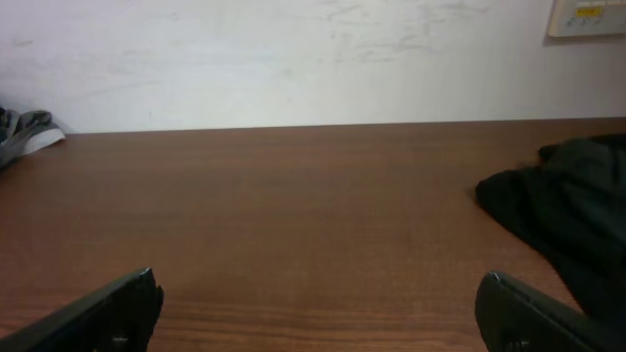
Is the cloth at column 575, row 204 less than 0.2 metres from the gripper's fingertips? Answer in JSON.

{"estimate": false}

